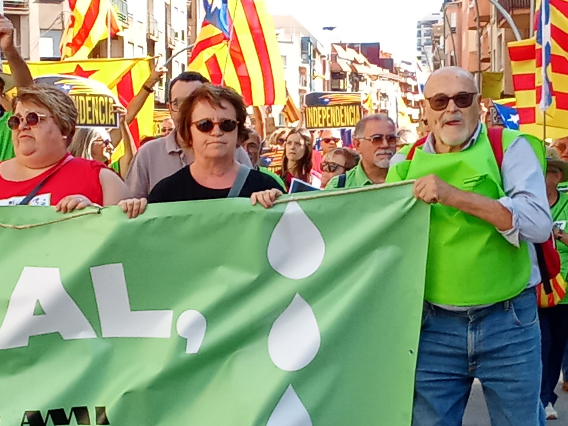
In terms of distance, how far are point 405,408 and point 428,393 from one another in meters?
0.11

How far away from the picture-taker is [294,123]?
2274 cm

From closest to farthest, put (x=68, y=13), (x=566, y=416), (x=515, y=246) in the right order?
1. (x=515, y=246)
2. (x=566, y=416)
3. (x=68, y=13)

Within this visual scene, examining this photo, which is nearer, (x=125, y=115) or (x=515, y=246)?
(x=515, y=246)

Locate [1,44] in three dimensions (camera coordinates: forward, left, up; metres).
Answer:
(5.09, 1.29, 0.77)

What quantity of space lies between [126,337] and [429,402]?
110 cm

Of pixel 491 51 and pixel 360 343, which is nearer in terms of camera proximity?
pixel 360 343

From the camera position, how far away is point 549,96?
27.6 ft

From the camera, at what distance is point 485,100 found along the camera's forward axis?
2093 cm

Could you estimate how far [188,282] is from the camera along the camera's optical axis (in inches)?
158

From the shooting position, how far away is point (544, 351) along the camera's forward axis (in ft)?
21.6

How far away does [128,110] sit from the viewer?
823cm

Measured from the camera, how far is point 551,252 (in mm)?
4368

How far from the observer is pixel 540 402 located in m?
4.01

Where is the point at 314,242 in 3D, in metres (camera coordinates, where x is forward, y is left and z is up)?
(4.00, -0.11, -0.11)

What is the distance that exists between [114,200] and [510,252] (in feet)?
4.93

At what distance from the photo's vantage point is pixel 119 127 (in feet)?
28.3

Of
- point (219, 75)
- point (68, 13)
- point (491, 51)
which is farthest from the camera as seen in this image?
point (491, 51)

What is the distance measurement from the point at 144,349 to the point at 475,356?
1169 mm

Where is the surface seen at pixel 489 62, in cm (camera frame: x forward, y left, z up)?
(5465, -1013, 742)

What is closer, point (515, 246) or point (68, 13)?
point (515, 246)

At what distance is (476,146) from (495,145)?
75 mm

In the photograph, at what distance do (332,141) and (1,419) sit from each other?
29.7 ft
